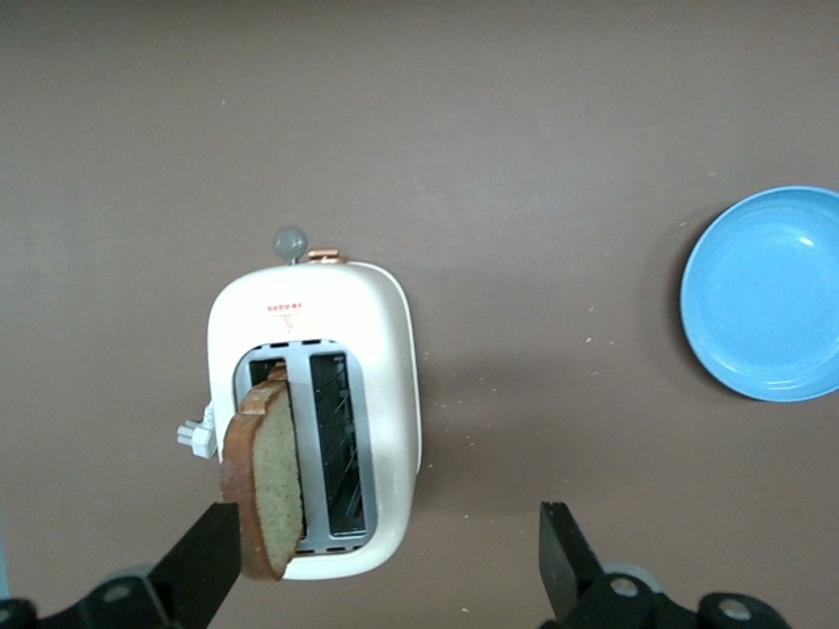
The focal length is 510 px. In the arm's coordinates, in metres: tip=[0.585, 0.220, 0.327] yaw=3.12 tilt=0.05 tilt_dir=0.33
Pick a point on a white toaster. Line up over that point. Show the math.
White toaster: pixel (382, 392)
Where the gripper would land: (430, 346)
Offset right in the picture ≈ -0.028 m
Offset up in the picture ≈ -0.007 m
Picture right, in the arm's axes = (cos(yaw), sin(yaw)) = (cos(3.12), sin(3.12)) = (-1.000, 0.022)
Picture up, in the arm's axes = (-sin(yaw), cos(yaw)) = (-0.022, -1.000)
Move = offset right × picture right + offset up × picture up = -0.028 × (-1.000, 0.022) + (-0.007) × (-0.022, -1.000) = (0.028, 0.006) m
Goal = tip + move = (0.585, 0.220) + (0.028, 0.006) = (0.613, 0.226) m
Distance to move = √(0.028² + 0.006²) = 0.029 m
Lined up before moving (within 0.02 m)? 0.029 ≥ 0.02, so no
